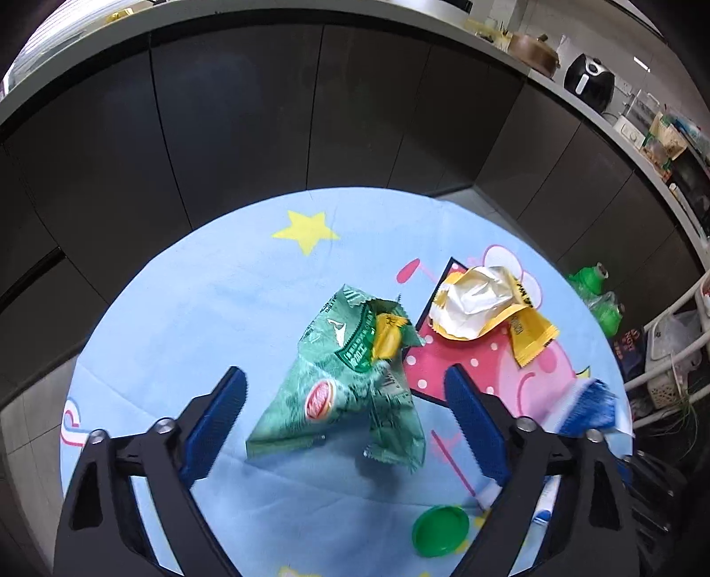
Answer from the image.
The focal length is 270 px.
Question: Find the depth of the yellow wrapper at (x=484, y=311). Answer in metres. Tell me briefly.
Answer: Looks like 0.179 m.

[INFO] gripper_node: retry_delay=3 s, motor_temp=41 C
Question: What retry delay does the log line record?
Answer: The log line records a retry delay of 3 s.

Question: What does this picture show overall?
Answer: A two-fingered gripper reaches over a round table with a light blue cartoon-patterned cover, where crumpled snack wrappers lie, with dark kitchen cabinets behind.

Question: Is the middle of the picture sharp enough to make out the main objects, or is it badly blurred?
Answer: Sharp enough

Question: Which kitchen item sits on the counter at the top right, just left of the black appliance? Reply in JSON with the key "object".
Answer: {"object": "cooking pot"}

